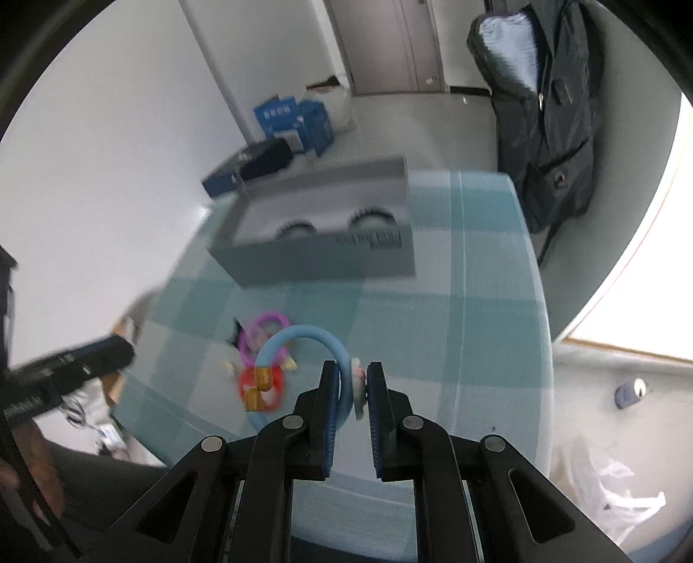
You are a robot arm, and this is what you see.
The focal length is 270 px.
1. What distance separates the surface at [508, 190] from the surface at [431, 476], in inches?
12.1 inches
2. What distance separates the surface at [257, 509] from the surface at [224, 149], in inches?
54.0 inches
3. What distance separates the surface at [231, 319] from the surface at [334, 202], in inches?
6.5 inches
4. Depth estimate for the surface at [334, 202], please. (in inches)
10.9 inches
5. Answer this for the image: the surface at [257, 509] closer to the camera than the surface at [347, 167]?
Yes
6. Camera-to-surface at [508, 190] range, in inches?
10.0 inches
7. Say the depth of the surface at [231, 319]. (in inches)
9.8 inches
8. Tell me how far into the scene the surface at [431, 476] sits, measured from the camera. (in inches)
2.1 inches
